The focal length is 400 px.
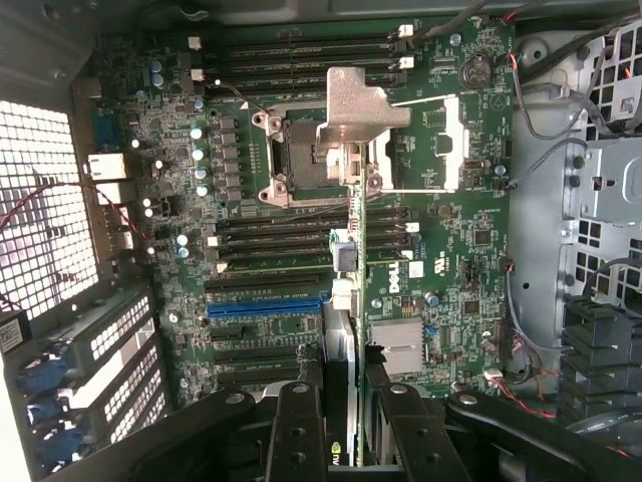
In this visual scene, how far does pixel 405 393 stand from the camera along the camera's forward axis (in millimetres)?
102

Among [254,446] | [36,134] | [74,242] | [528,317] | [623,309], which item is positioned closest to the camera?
[254,446]

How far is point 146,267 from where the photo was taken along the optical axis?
0.309 meters

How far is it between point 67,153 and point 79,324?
10.8cm

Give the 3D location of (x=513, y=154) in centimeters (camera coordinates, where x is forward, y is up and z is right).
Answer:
(30.4, 7.1, 15.0)

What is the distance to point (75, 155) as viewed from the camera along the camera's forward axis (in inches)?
10.07

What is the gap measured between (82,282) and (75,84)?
0.129 meters

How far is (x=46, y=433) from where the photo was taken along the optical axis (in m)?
0.207

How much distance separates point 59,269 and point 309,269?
0.545ft

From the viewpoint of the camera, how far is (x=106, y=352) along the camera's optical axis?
0.238 meters

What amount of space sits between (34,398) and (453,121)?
0.282 metres

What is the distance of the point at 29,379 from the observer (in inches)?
7.54

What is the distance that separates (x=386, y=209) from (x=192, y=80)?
0.169 metres

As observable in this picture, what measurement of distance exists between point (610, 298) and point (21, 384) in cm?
37.9

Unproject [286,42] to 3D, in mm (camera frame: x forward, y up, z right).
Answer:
(278, 144, -24)

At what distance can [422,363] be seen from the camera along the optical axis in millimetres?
326

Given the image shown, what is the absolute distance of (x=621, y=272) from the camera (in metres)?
0.281

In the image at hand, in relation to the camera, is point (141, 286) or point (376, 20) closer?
point (376, 20)

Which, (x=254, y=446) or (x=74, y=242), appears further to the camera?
(x=74, y=242)

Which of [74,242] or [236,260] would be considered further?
[236,260]

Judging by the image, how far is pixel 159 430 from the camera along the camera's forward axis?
84 millimetres

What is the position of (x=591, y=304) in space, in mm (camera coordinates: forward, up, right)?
(263, -39, 183)

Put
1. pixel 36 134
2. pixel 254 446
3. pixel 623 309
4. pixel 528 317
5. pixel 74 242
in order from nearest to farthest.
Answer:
pixel 254 446 < pixel 36 134 < pixel 74 242 < pixel 623 309 < pixel 528 317
